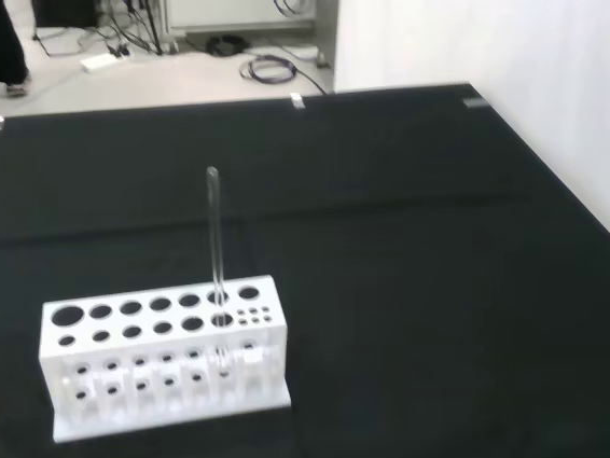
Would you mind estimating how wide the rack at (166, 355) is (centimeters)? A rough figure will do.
13 centimeters

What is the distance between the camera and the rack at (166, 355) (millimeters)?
648 millimeters

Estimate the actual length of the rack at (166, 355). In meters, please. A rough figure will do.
0.23 meters

